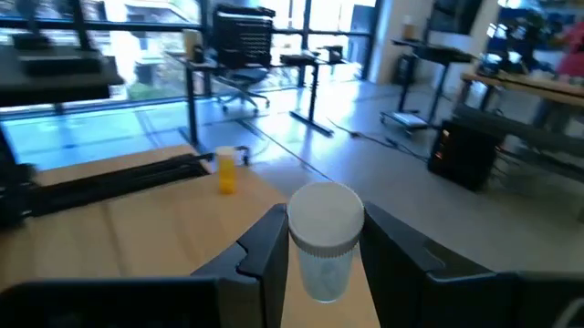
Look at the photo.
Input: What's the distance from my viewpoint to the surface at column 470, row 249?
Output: Approx. 1832 mm.
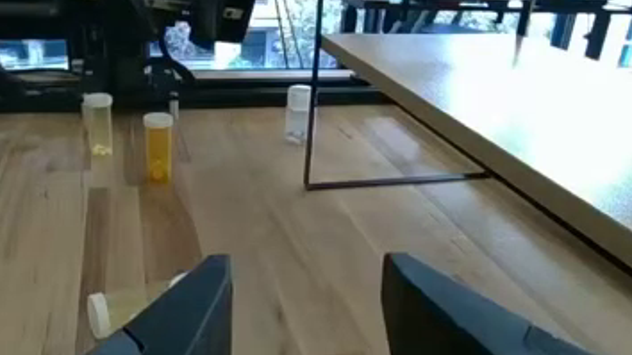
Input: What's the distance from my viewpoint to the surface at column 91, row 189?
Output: Approx. 508 mm.
